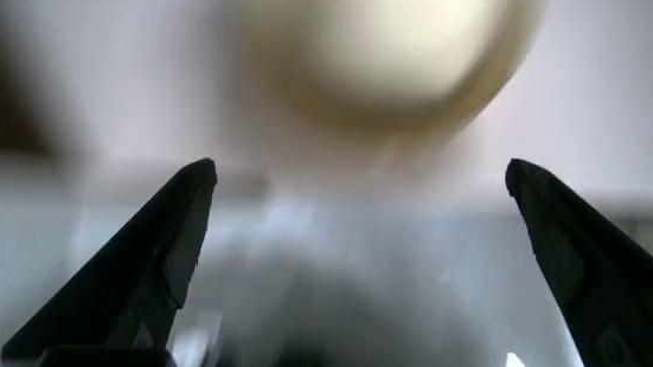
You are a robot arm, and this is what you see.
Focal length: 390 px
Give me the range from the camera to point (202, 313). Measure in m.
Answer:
0.659 meters.
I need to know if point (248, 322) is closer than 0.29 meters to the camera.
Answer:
No.
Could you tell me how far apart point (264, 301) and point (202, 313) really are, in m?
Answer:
0.116 meters.
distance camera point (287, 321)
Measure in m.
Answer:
0.621 meters.
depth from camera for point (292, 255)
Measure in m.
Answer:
0.621 meters.
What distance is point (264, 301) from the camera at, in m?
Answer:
0.632 meters.
